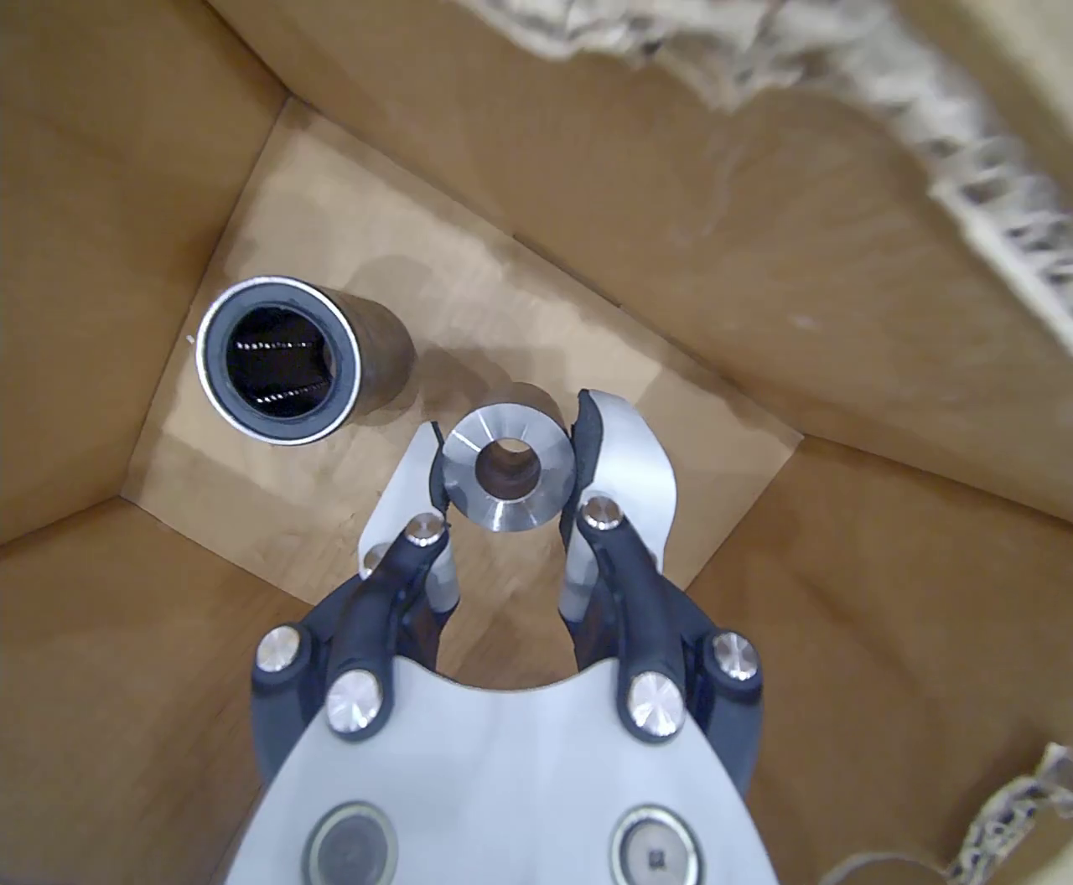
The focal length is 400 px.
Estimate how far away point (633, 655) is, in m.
0.063
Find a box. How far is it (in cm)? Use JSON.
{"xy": [125, 208], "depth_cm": 12.5}
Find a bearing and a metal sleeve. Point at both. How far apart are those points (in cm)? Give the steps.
Bearing: at (378, 351), depth ≈ 13.7 cm
Metal sleeve: at (545, 494), depth ≈ 10.3 cm
Difference in the image plane ≈ 7.0 cm
Depth difference = 13.7 - 10.3 = 3.4 cm
Distance = √(difference in the image plane² + depth difference²) = √(7.0² + 3.4²) = 7.8 cm
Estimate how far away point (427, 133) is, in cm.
11.9
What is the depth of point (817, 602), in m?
0.143
